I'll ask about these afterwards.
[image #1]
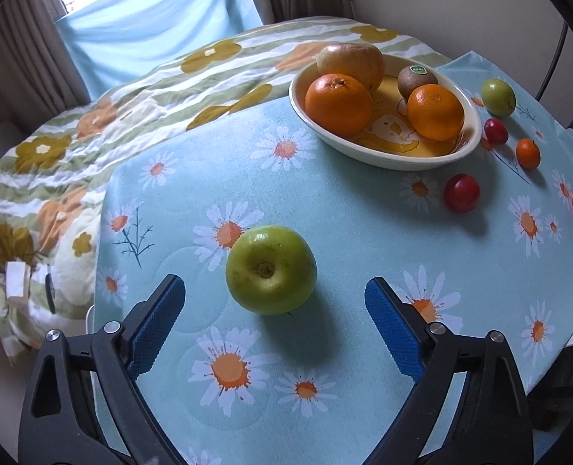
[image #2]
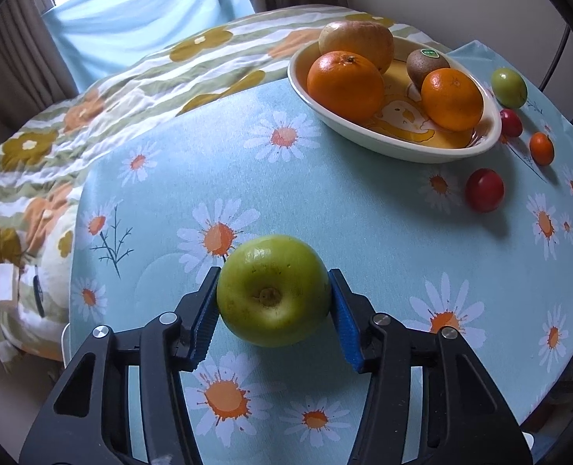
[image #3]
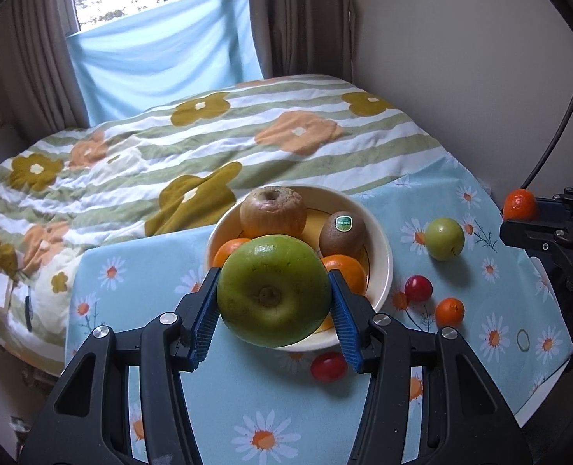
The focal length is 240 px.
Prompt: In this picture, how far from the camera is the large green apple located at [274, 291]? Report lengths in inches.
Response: Close to 3.5 inches.

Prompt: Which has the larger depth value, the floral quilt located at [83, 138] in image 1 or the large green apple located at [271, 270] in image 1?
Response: The floral quilt is further.

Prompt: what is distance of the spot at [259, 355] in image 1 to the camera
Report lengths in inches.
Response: About 5.6 inches from the camera.

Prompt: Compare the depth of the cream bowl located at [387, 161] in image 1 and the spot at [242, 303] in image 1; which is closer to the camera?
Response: The spot at [242, 303] in image 1 is nearer.

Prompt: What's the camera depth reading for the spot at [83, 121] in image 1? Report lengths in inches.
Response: It's 28.2 inches away.

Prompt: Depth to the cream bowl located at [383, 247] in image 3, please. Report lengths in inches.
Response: Approximately 9.8 inches.

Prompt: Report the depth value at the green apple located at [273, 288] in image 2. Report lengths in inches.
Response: Somewhere near 3.5 inches.

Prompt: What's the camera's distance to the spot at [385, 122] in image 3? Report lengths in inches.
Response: The spot at [385, 122] in image 3 sits about 29.1 inches away.

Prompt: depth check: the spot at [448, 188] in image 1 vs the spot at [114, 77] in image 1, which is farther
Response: Looks like the spot at [114, 77] in image 1.

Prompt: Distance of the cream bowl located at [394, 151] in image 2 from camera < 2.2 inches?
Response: No

